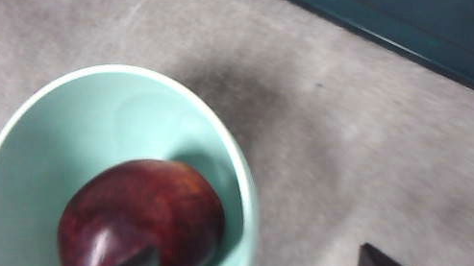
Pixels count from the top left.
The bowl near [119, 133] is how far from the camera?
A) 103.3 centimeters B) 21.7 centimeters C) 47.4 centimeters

B) 21.7 centimeters

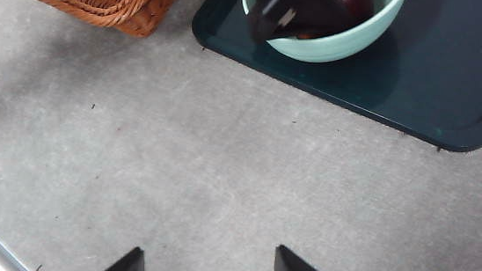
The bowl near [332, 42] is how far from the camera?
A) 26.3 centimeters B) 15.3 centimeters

A) 26.3 centimeters

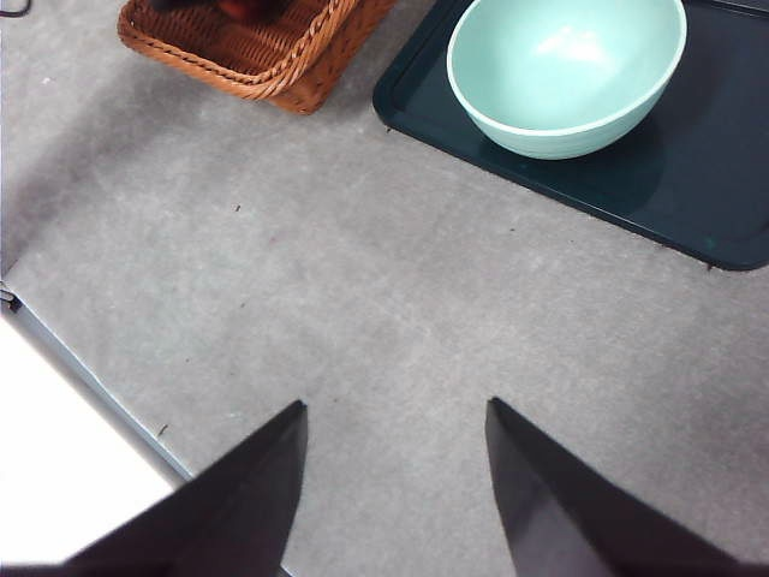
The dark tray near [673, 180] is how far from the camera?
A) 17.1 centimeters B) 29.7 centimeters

B) 29.7 centimeters

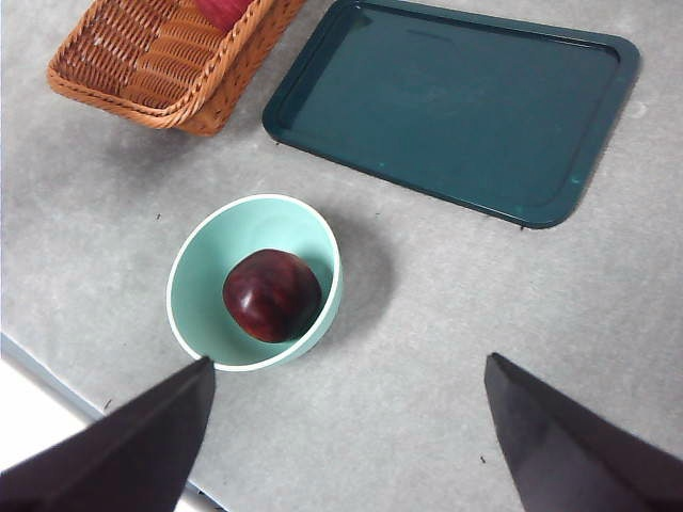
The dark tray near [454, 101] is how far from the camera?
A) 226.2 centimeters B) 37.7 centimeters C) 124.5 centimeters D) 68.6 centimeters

B) 37.7 centimeters

